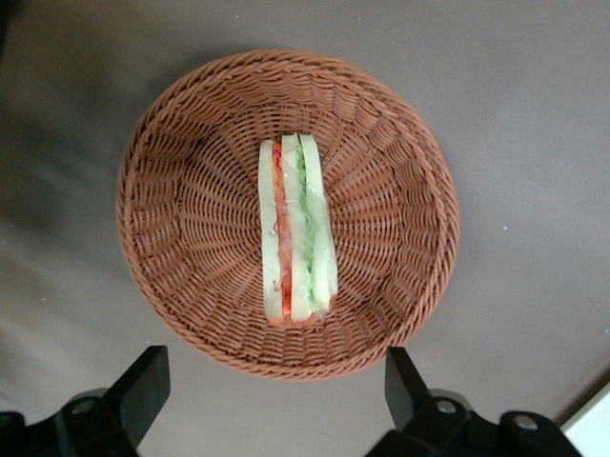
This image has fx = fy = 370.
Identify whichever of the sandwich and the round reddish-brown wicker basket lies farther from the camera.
the round reddish-brown wicker basket

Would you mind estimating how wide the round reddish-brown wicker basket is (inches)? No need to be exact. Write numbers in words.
eleven inches

